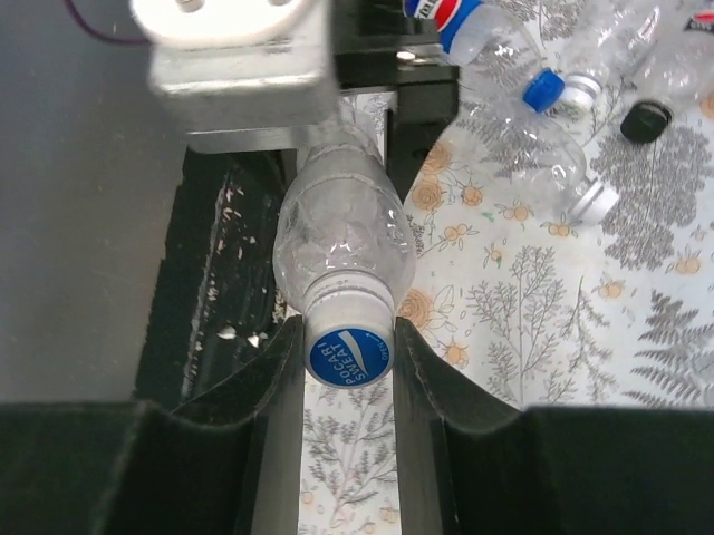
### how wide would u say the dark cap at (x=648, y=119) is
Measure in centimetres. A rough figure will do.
3 centimetres

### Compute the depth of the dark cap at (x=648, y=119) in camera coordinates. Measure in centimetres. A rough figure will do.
33 centimetres

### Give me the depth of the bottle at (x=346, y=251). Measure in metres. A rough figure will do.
0.15 metres

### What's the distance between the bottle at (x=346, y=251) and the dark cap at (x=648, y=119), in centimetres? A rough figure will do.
31 centimetres

